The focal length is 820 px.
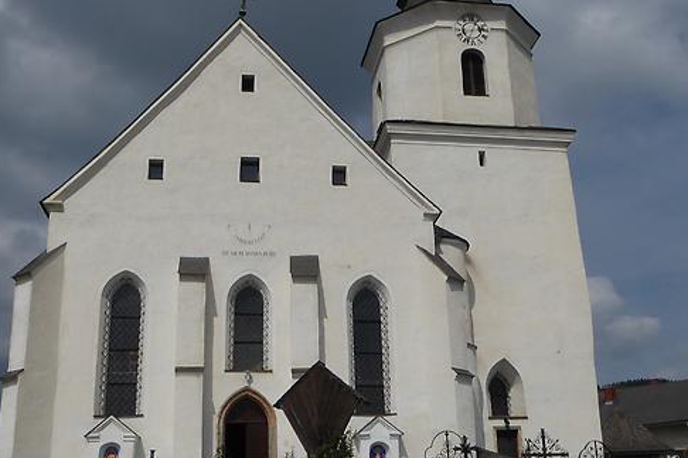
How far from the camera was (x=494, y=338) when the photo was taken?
1085 inches

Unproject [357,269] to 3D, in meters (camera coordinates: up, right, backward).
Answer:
(-1.26, 0.41, -25.62)

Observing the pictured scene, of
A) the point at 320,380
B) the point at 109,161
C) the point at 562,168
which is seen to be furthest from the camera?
the point at 562,168

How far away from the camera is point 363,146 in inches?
1061

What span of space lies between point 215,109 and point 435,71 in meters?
8.62

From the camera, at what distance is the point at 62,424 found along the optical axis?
22552 mm

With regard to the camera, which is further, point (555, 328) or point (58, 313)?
point (555, 328)

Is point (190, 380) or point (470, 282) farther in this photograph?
point (470, 282)

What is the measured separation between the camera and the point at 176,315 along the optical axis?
2373 centimetres

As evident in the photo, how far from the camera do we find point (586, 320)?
28.2 metres

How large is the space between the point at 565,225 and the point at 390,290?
775cm

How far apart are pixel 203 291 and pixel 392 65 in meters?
12.4

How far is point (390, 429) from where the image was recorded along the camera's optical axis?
911 inches

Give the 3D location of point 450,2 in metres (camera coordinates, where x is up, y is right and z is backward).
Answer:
(8.39, 3.94, -31.00)

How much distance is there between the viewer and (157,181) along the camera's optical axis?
83.6ft

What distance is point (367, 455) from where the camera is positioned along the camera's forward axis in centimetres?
2277

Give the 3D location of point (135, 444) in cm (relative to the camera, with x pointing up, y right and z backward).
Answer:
(-595, -576, -2235)

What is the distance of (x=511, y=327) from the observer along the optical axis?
27.8 meters

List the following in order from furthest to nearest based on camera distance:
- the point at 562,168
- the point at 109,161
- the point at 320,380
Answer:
the point at 562,168 → the point at 109,161 → the point at 320,380

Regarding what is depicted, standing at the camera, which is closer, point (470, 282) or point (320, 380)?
point (320, 380)

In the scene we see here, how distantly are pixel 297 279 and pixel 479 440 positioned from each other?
7526 millimetres

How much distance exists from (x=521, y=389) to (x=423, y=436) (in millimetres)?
4790

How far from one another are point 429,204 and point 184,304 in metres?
8.46
